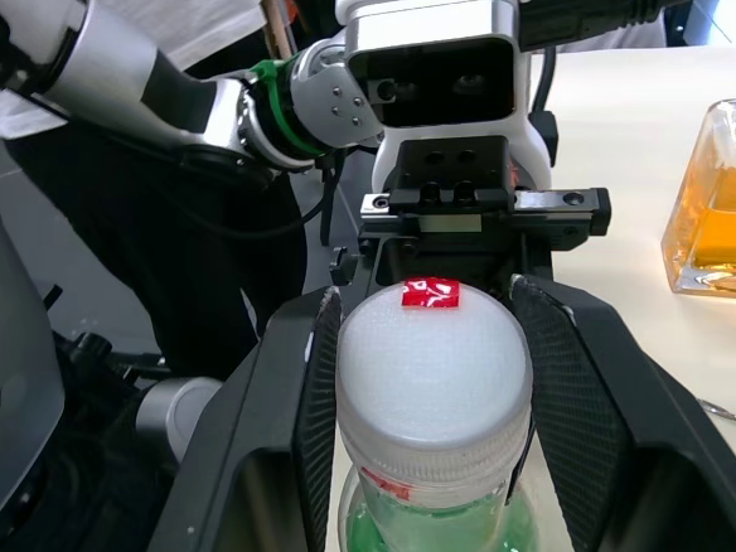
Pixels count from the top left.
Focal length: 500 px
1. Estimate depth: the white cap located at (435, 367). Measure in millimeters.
85
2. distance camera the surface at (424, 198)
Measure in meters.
0.143
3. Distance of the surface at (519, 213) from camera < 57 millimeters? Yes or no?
no
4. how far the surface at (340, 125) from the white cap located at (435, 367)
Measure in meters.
0.196
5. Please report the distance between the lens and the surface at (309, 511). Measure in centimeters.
6.5
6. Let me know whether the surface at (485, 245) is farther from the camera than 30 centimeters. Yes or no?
no
